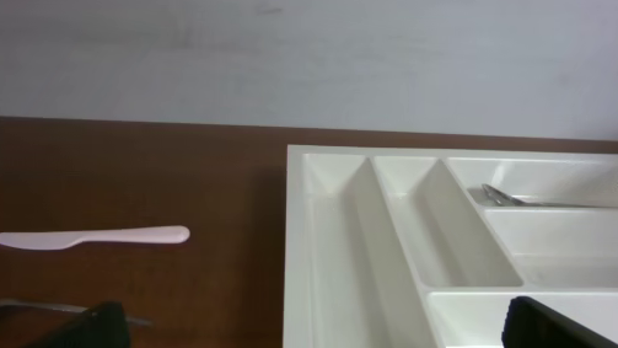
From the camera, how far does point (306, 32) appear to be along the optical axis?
562 millimetres

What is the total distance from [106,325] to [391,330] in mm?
262

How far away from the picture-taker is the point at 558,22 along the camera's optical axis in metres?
0.560

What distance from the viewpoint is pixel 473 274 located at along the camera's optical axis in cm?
34.1

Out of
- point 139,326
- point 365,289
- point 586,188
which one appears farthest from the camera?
point 586,188

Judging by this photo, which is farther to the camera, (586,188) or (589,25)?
(589,25)

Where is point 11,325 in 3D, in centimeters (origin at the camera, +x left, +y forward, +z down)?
(21.3, 28.8, 10.9)

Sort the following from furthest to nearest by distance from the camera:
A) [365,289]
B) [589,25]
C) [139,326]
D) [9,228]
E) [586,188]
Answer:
[589,25]
[586,188]
[9,228]
[365,289]
[139,326]

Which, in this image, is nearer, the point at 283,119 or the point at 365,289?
the point at 365,289

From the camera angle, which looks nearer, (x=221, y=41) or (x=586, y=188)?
(x=586, y=188)

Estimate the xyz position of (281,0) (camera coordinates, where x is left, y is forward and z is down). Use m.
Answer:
(0.036, 0.542, -0.234)

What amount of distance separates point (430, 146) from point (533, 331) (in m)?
0.528

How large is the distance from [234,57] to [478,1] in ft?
1.150

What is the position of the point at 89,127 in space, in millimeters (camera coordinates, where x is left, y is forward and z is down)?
(317, 582, -67)

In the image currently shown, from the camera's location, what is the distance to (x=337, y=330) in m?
0.310

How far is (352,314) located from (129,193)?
0.276 m

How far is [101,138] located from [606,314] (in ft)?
1.948

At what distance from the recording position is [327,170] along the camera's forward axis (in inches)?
17.75

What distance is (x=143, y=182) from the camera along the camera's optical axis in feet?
1.510

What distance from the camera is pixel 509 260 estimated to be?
0.301 m

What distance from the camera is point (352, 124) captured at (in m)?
0.627

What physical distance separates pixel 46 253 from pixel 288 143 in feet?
1.046

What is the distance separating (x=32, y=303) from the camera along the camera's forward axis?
30.6 centimetres
